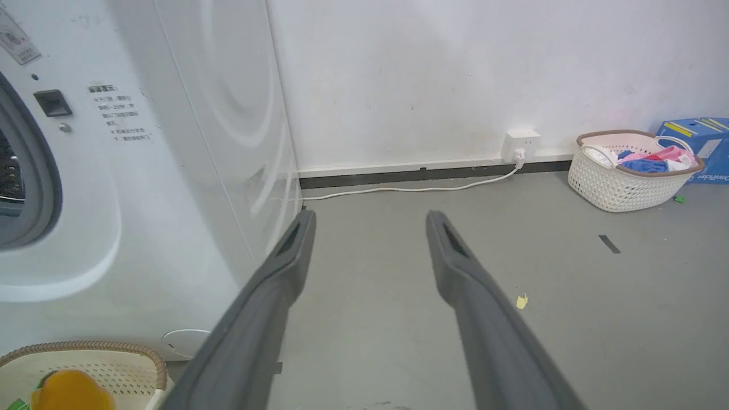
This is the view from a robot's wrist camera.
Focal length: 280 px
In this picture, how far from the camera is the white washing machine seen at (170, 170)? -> ~26.1 cm
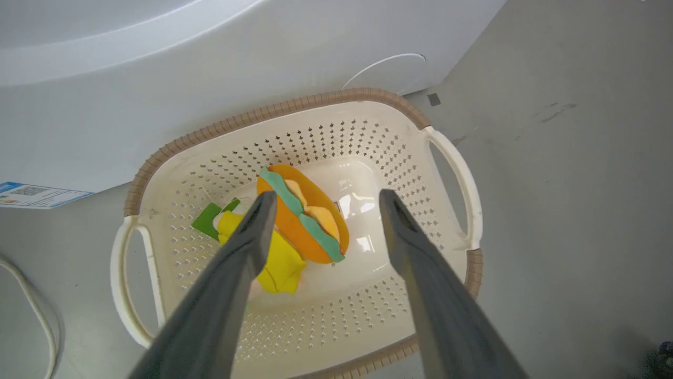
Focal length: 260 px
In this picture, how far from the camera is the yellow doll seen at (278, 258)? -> ~31.0 cm
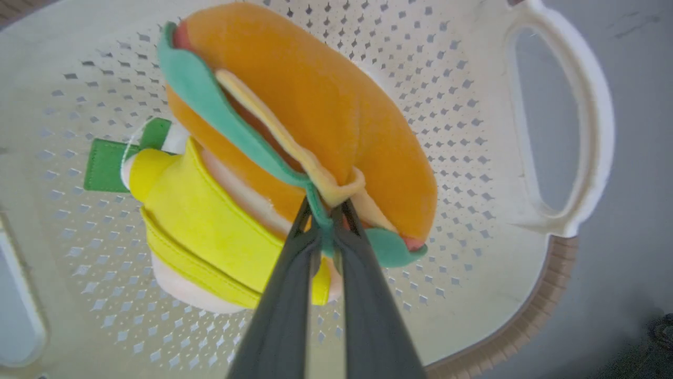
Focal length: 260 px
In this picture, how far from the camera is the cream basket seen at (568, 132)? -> ~29.0 cm
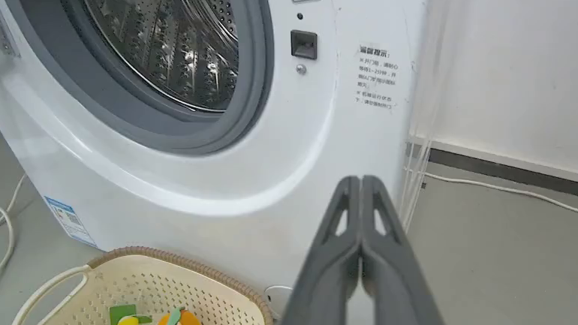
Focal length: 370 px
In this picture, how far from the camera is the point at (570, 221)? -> ~69.8 cm
